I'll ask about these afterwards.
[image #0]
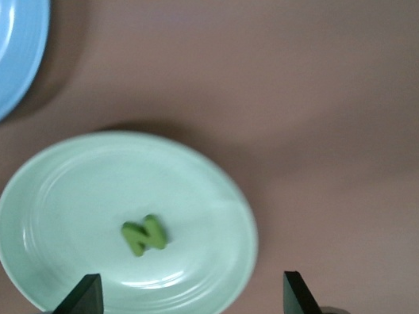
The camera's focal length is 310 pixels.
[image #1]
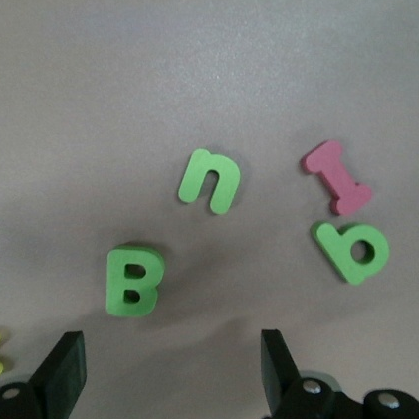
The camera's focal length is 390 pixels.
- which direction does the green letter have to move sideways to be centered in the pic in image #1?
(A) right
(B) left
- (A)
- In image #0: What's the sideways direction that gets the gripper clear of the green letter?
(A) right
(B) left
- (A)
